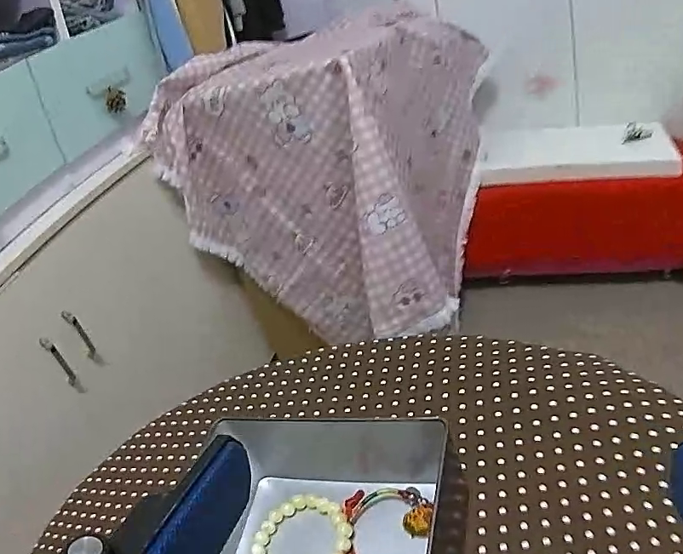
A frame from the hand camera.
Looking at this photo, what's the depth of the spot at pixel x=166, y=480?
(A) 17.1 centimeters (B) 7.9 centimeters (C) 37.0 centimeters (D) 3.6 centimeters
(C)
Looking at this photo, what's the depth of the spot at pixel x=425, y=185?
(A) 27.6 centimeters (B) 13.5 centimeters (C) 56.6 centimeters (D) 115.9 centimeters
(D)
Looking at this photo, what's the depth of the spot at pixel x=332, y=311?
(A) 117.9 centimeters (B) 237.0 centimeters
(A)
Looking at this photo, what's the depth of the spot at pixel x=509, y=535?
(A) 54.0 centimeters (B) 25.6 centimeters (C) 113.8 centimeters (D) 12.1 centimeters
(B)
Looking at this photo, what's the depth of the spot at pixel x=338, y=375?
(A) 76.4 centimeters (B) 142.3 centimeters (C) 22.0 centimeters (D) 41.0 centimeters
(D)
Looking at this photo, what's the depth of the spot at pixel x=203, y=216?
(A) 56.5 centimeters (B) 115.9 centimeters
(B)
